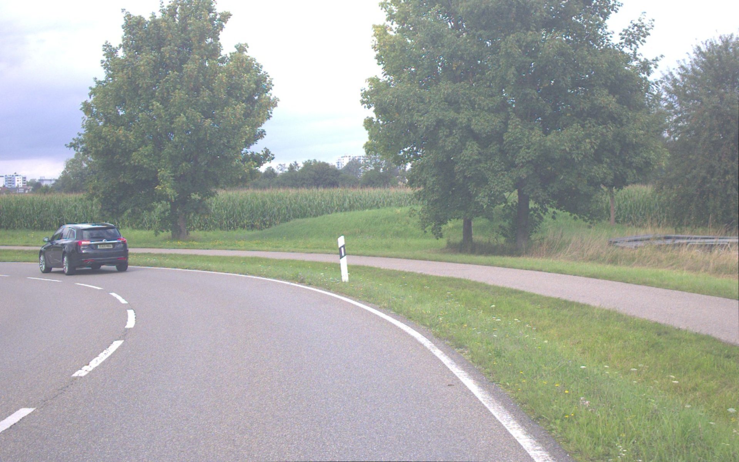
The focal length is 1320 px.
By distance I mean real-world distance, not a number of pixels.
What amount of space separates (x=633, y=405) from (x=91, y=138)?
5124cm

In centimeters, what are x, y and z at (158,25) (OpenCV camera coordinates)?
(-915, -876, 5785)

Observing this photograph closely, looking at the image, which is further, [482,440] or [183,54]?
[183,54]

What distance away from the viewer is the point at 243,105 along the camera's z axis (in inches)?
2214

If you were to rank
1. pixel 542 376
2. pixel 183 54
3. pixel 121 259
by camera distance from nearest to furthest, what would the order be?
pixel 542 376
pixel 121 259
pixel 183 54

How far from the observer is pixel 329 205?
74.9 m

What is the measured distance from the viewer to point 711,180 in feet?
165

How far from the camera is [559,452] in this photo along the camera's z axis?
323 inches

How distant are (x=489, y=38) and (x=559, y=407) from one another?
31.0m

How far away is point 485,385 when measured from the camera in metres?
11.3

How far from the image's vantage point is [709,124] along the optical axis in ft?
164

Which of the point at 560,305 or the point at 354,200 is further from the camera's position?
the point at 354,200

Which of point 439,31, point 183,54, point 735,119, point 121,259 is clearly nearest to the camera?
point 121,259

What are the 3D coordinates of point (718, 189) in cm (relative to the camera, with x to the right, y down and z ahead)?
(1361, -142, 5102)

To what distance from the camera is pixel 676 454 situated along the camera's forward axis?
7.43m

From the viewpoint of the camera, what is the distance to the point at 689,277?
88.4ft

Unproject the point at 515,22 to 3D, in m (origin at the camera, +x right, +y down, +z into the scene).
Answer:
(4.42, -6.05, 39.34)

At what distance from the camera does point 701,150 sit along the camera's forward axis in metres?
53.2

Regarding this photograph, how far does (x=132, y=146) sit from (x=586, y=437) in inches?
1953

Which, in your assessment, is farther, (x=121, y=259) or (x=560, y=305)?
(x=121, y=259)

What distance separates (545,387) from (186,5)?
50.9m

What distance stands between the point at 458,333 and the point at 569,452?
22.8 ft

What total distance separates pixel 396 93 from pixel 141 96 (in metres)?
19.0
